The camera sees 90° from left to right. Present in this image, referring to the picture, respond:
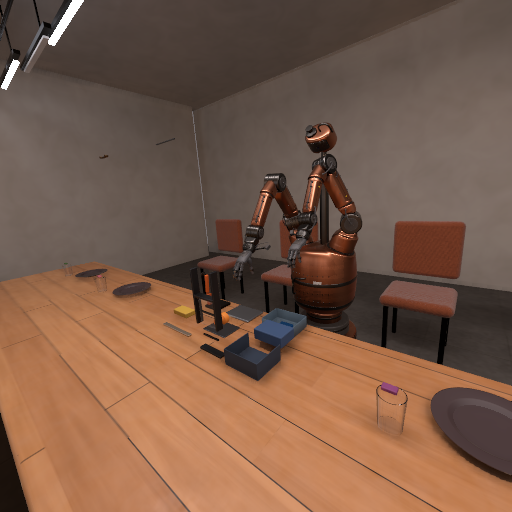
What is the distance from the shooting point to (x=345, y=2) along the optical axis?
104.47 inches

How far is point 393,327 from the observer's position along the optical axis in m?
2.37

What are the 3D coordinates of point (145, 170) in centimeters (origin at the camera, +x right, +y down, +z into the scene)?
(-204.0, -157.8, 473.7)

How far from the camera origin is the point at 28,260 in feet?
11.79

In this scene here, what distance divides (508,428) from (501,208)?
3383mm

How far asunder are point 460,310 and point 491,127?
2.06 m

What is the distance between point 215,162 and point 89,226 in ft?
9.38

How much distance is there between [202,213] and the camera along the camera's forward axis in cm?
583.4

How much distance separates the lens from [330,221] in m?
4.30

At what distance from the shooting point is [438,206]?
332.3cm

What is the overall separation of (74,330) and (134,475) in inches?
36.21

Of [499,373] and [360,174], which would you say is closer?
[499,373]

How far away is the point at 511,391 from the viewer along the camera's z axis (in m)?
0.71

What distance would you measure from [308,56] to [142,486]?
4.69m

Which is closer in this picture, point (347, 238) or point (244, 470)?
point (244, 470)

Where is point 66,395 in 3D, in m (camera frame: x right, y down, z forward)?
(-0.601, 0.443, 0.814)

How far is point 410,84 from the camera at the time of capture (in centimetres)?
322.4

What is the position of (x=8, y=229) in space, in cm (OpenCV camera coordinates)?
(-328.7, -35.2, 340.8)

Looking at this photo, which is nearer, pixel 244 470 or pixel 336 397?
pixel 244 470

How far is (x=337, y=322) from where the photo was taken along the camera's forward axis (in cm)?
154.0

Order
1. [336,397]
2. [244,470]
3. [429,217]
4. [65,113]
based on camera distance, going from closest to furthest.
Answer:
[244,470] → [336,397] → [429,217] → [65,113]

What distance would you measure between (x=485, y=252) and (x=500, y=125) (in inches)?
56.23

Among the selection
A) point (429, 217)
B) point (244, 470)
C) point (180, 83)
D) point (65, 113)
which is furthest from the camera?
point (180, 83)
